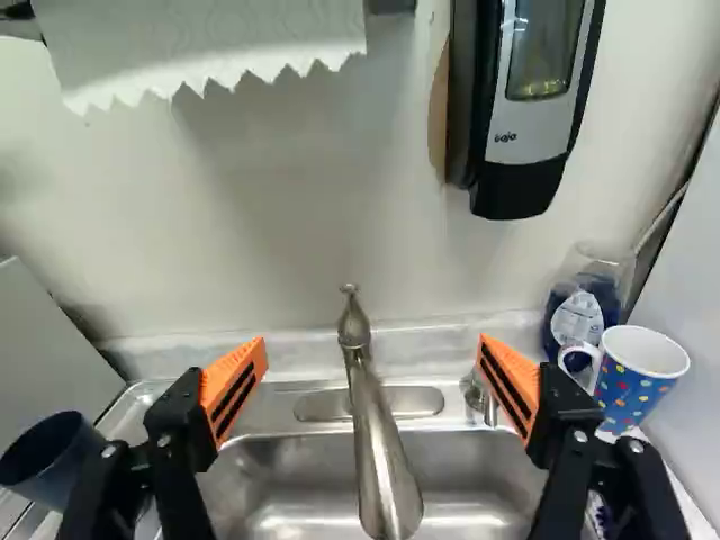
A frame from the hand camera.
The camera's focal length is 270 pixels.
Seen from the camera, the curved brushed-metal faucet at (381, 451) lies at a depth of 9 inches.
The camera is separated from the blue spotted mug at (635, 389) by 13 inches.
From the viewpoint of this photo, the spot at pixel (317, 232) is 17 inches away.
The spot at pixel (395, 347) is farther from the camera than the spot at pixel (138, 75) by 14 inches.
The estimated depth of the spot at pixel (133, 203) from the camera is 16 inches.
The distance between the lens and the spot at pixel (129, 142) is 14 inches.
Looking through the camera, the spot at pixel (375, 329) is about 20 inches away.
